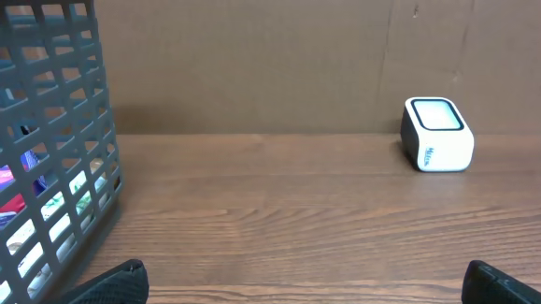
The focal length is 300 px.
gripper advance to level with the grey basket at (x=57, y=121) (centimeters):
18.6
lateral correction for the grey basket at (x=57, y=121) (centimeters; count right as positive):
-21.4
